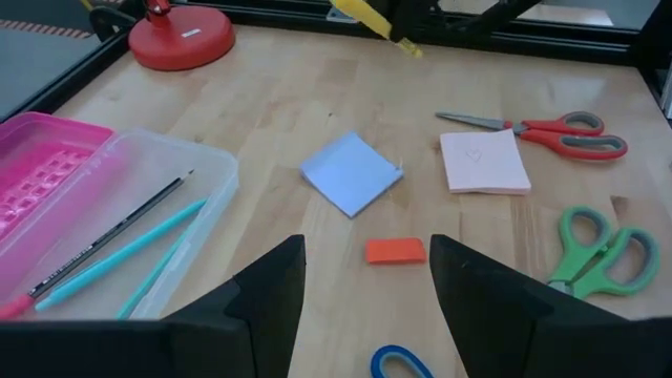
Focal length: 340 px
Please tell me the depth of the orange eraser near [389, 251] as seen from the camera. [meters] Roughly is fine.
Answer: Roughly 0.28 meters from the viewpoint.
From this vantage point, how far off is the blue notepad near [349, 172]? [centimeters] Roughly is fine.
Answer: It's about 34 centimeters away.
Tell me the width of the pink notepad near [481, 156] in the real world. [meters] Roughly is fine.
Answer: About 0.07 meters across.
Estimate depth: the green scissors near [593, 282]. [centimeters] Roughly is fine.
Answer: The depth is 26 centimeters.
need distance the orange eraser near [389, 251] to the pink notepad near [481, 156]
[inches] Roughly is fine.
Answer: approx 6 inches
